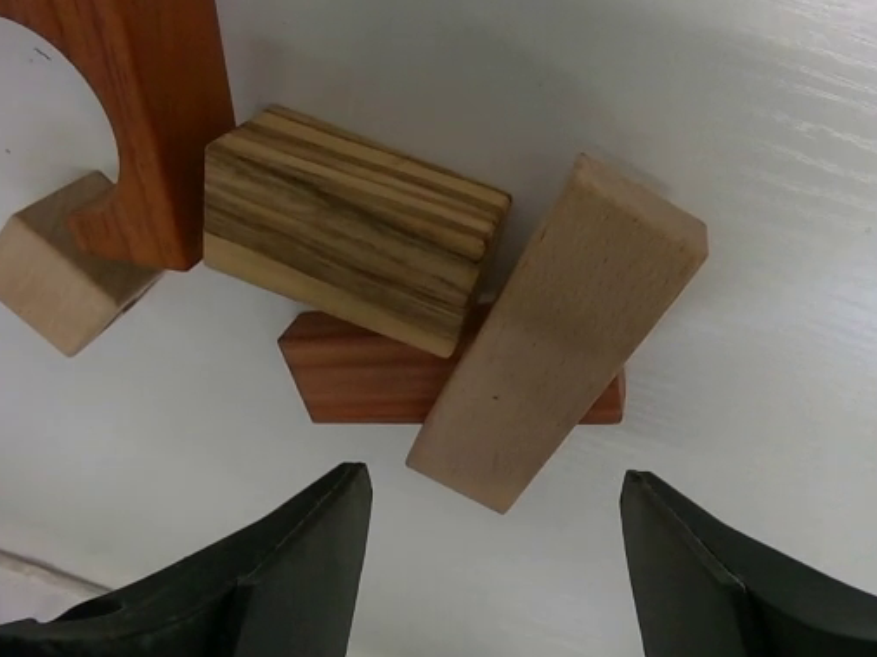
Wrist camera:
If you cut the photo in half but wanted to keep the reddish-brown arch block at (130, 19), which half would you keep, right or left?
left
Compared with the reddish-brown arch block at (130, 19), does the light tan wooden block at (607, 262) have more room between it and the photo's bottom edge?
no
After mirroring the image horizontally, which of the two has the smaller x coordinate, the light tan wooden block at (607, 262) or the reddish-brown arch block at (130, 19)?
the light tan wooden block
